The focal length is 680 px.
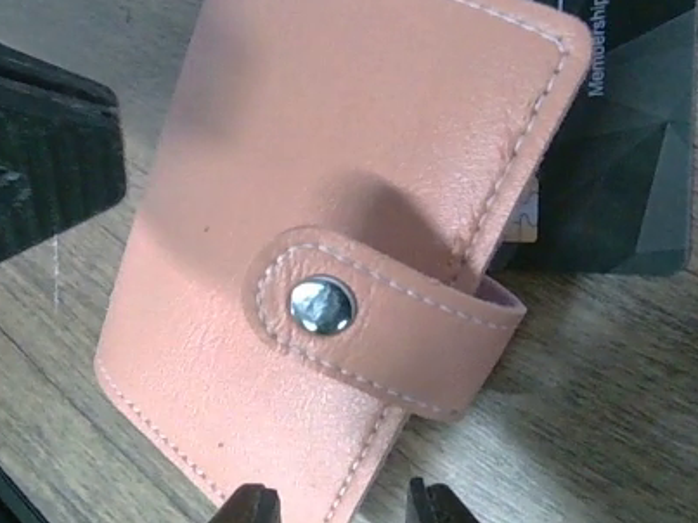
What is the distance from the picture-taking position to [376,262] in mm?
96

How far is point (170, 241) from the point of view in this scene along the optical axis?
0.137 meters

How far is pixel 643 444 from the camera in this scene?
10.7 centimetres

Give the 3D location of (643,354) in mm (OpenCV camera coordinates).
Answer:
(46, 15, 106)

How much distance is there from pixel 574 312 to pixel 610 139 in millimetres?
28

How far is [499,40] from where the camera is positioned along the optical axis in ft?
0.312

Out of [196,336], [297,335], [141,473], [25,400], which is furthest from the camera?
[25,400]

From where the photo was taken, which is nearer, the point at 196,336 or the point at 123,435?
the point at 196,336

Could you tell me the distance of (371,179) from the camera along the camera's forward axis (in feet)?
0.354

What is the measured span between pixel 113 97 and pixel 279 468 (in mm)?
71

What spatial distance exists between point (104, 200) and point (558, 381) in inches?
3.15

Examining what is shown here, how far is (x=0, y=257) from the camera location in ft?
0.338

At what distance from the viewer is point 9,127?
0.297 ft

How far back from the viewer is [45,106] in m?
0.094

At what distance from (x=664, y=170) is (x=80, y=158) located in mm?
87

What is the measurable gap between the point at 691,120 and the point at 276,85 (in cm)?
6.7

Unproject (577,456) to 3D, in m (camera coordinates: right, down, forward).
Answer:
(0.038, 0.033, 0.112)

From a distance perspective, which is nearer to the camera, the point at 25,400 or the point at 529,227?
the point at 529,227

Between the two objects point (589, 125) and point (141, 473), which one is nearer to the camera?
point (589, 125)

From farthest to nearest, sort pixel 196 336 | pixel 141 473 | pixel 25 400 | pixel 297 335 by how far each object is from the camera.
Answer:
pixel 25 400 → pixel 141 473 → pixel 196 336 → pixel 297 335

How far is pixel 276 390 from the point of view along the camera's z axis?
0.403 feet

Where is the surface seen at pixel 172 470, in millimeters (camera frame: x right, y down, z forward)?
(-45, 53, 167)
